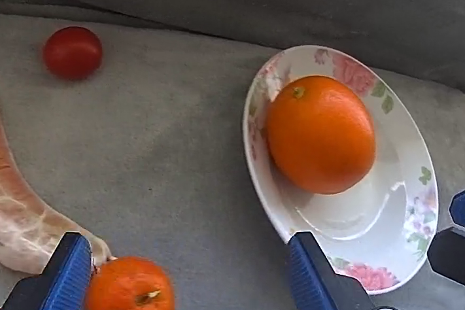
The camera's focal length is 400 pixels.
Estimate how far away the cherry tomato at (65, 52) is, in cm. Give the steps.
Actual size ≈ 3.3 cm
Endpoints: (42, 52), (102, 52)
Size in the image = 102 - 42 = 60 px
Distance = focal length * actual size / size in the image = 400 * 3.3 / 60 = 22.0 cm
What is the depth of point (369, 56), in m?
0.345
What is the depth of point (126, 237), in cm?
20.1
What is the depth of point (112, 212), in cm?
20.4
